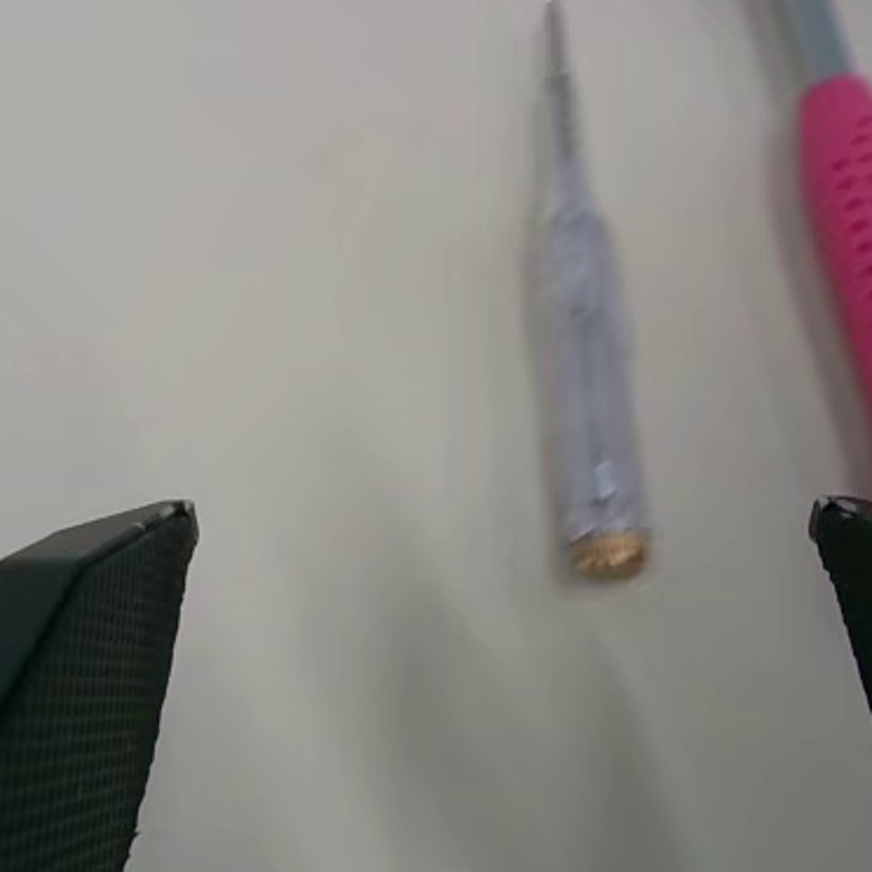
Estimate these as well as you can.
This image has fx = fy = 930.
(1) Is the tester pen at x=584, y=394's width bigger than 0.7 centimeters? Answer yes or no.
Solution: yes
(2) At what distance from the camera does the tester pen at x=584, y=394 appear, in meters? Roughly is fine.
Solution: 0.16 meters
